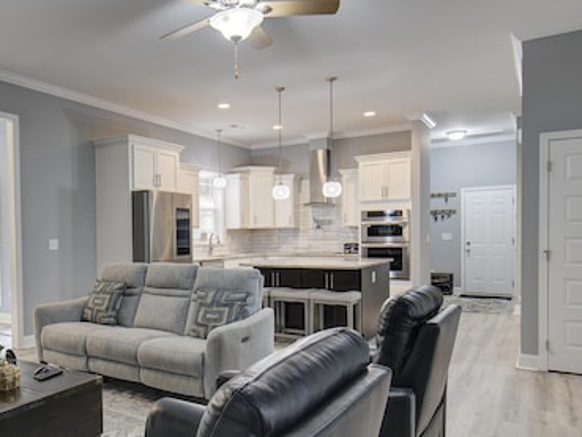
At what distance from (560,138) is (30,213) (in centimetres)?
497

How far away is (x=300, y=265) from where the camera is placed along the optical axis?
5.65 metres

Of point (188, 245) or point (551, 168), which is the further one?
point (188, 245)

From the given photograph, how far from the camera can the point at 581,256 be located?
14.8 feet

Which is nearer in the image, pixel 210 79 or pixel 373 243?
pixel 210 79

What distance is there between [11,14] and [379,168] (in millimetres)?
5637

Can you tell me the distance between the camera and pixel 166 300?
4028 millimetres

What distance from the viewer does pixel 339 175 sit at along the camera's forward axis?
8543 mm

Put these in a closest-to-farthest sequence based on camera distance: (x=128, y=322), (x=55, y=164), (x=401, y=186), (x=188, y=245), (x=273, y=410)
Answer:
(x=273, y=410) < (x=128, y=322) < (x=55, y=164) < (x=188, y=245) < (x=401, y=186)

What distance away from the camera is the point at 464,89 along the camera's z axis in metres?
6.25

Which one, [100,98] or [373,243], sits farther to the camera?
[373,243]

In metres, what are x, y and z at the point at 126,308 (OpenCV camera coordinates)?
(-1.41, 0.77, 4.13)

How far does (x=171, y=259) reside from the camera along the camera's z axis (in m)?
5.92

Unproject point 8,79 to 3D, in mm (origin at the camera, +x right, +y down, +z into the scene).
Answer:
(-2887, -1428, 4787)

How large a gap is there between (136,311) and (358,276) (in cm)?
250

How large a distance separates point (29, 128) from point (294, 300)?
3.40 m

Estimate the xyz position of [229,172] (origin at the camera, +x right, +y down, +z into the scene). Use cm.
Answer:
(-110, -79, 869)

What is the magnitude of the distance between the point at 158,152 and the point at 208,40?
7.22 ft

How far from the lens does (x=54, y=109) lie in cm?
534

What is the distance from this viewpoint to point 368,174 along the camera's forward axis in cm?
803

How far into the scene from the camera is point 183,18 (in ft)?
12.6

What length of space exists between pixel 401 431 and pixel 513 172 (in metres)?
8.53

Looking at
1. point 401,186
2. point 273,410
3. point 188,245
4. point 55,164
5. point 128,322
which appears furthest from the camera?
point 401,186
